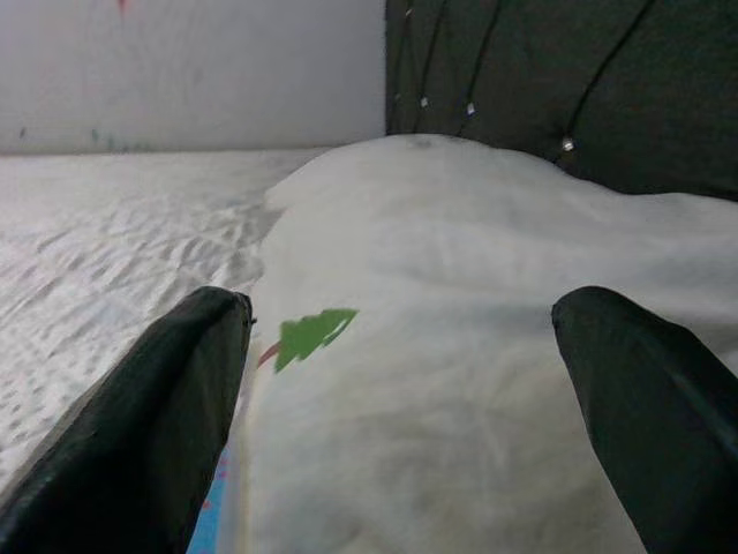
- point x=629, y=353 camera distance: 3 in
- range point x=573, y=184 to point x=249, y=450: 10 in
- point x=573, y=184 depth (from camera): 13 in
